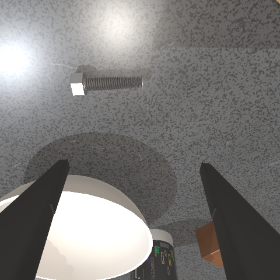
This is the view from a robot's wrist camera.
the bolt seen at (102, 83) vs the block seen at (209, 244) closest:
the bolt
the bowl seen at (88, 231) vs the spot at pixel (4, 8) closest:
the spot at pixel (4, 8)
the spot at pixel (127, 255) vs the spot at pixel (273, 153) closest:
the spot at pixel (273, 153)
